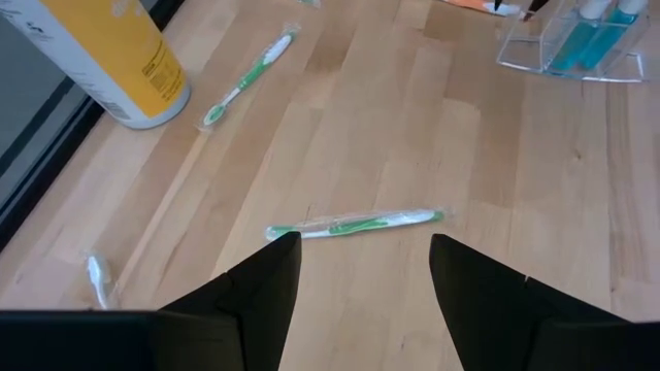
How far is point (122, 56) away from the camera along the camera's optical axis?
338 mm

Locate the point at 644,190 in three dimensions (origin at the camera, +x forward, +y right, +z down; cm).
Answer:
(35.2, 33.1, 0.1)

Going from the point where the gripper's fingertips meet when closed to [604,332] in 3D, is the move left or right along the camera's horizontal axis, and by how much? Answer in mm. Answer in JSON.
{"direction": "right", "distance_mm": 27}

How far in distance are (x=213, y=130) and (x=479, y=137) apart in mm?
324

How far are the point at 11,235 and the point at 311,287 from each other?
1.144 feet

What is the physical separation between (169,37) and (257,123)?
22.4 cm

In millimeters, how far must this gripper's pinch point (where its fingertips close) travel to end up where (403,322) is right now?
235

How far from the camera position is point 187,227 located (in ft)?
1.198

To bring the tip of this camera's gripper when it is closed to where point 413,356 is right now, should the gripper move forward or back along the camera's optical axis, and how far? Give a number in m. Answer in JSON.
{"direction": "forward", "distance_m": 0.189}

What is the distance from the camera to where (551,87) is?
41.6 cm

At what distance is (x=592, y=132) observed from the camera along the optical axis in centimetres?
38.5

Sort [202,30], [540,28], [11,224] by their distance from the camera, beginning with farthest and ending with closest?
[202,30], [540,28], [11,224]

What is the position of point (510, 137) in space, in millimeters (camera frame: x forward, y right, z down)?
(389, 208, -60)

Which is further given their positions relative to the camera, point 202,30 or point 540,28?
point 202,30

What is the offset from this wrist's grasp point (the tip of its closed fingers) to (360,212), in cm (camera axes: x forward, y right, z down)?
(25.1, 1.9, 0.7)

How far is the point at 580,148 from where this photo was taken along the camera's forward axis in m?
0.377

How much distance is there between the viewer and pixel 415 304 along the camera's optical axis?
1.042ft

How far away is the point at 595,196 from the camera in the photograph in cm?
35.2

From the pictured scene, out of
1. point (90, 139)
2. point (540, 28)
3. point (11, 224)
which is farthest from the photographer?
point (540, 28)

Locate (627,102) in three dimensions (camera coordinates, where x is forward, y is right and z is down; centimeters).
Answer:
(39.9, 35.6, -10.5)

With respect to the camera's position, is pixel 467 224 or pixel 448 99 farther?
pixel 448 99

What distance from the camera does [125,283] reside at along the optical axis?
0.342 metres

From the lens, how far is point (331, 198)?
37.0 cm

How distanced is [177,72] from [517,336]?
455mm

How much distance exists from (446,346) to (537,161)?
0.750 feet

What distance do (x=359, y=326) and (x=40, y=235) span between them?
0.367m

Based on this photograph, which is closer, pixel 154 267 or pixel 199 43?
pixel 154 267
